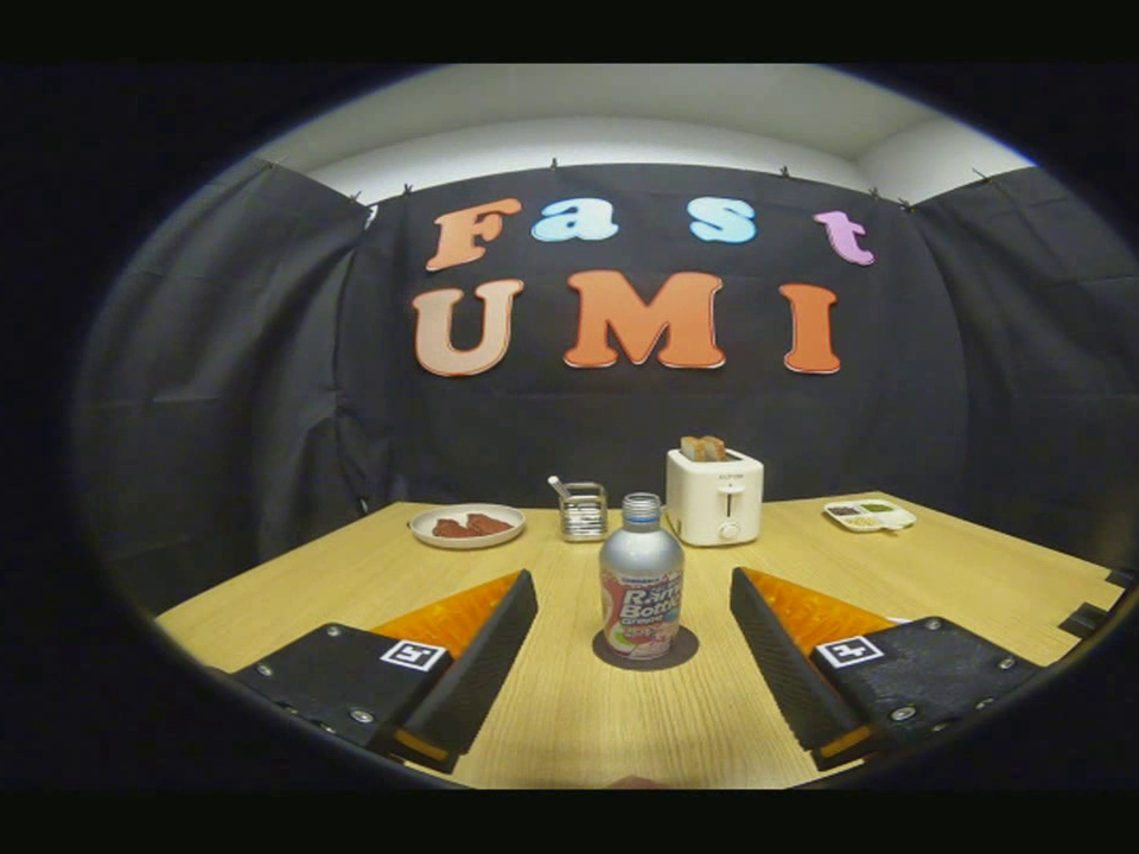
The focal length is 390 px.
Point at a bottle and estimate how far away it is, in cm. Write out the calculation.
Position in the image: (641, 553)
Opposite edges: (600, 575), (682, 575)
Span in pixels = 682 − 600 = 82 px
True span ≈ 6.5 cm
Distance from the camera = focal length × true span ÷ span in pixels = 390 × 6.5 ÷ 82 = 30.9 cm
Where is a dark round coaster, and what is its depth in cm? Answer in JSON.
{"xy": [683, 648], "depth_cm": 32.9}
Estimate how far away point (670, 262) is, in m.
0.876
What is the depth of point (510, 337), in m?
0.917
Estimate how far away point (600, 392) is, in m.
0.929
